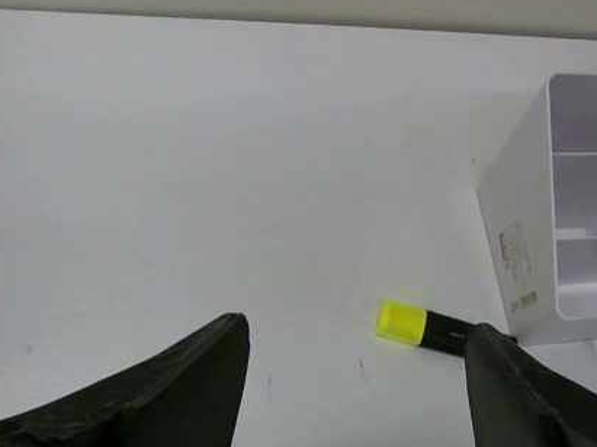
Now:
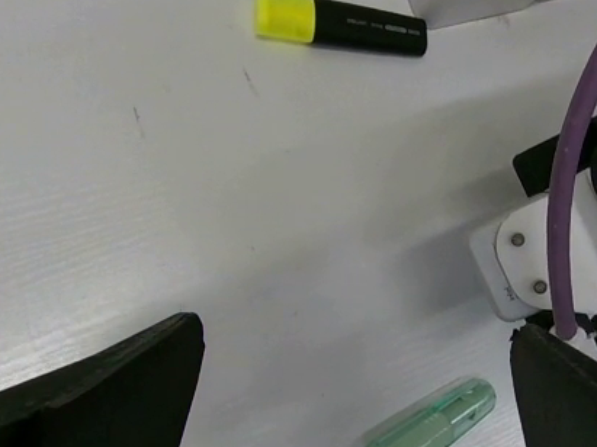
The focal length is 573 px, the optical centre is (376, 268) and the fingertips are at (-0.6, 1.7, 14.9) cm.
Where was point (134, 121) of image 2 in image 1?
[266, 386]
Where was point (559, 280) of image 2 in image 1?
out of view
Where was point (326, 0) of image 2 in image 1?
[436, 314]
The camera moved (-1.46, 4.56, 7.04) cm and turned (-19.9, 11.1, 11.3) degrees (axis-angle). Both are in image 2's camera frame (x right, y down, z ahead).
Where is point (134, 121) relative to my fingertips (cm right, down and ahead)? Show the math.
Same point in image 1: (266, 386)
Lens distortion: small
Without the rotation = (266, 386) rotated by (19.9, -11.1, -11.3) degrees = (154, 218)
Parallax in y = 218 - 121 = 97 px
Pixels from centre = 218 - 268 = -50 px
Depth = (focal length * move down - pixels from centre * move ahead) / parallax = (573 * 4.56 - (-50) * 7.04) / 97 = (2612.88 - (-352)) / 97 = 2964.88 / 97 = 30.6 cm
Right of the camera = (x - centre x) * depth / focal length = (134 - 376) * 30.6 / 573 = -12.9 cm
Down from the camera = (y - centre y) * depth / focal length = (121 - 268) * 30.6 / 573 = -7.9 cm
Offset = (right, down, depth) - fingertips = (-12.9, -7.9, 30.6) - (-0.6, 1.7, 14.9) = (-12.3, -9.6, 15.7) cm
Between the fingers? no
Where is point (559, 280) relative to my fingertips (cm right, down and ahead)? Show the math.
Same point in image 1: out of view, so can't triangulate
Depth by eye ≈ 20.4 cm
Right of the camera = (x - centre x) * depth / focal length = (559 - 376) * 20.4 / 573 = 6.5 cm
Down from the camera = (y - centre y) * depth / focal length = (280 - 268) * 20.4 / 573 = 0.4 cm
Offset = (right, down, depth) - fingertips = (6.5, 0.4, 20.4) - (-0.6, 1.7, 14.9) = (7.1, -1.3, 5.5) cm
Between the fingers? no
